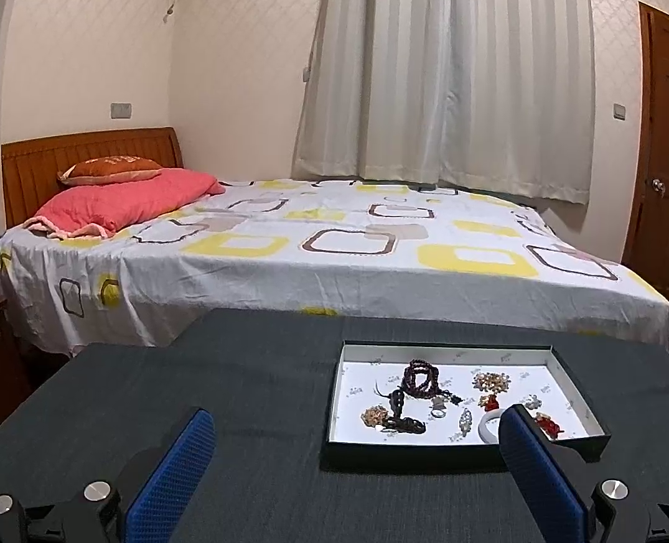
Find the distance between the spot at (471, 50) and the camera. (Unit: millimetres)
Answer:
Estimated at 1671 mm.
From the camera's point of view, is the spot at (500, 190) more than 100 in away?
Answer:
no
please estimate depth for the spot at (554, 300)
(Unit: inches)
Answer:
It's 26.3 in away.
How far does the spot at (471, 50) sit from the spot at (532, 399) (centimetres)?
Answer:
186.9 cm or so.
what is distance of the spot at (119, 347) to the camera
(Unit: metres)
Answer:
0.563 m.
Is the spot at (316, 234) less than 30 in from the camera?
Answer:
no
